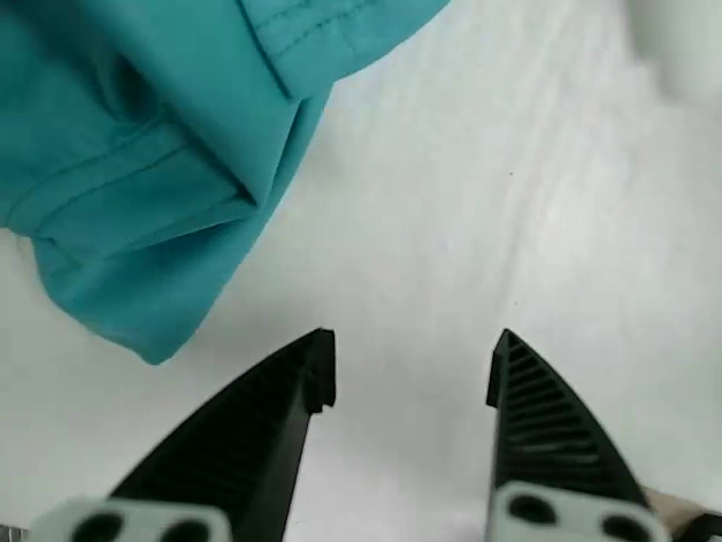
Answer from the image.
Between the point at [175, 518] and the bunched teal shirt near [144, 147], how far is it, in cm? 9.2
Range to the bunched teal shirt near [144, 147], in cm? 13.1
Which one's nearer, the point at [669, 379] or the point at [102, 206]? point at [102, 206]
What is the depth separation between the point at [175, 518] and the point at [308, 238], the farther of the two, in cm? 11.2
